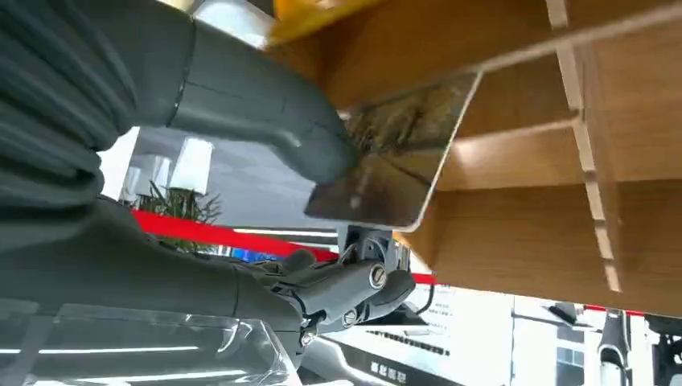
[request] the depth at the spot at [580, 244]?
[reply] 0.19 m
[request] In terms of depth, which comes first from the camera: the spot at [411, 323] or the spot at [536, 146]?
[reply] The spot at [536, 146]
[request] Which one's further back, the spot at [450, 215] or the spot at [463, 316]?
[reply] The spot at [463, 316]
[request] Camera-to-spot at [201, 180] range?
[reply] 2.95 m
[request] What is the distance between the camera and the spot at [445, 309]?
[reply] 4.83 m
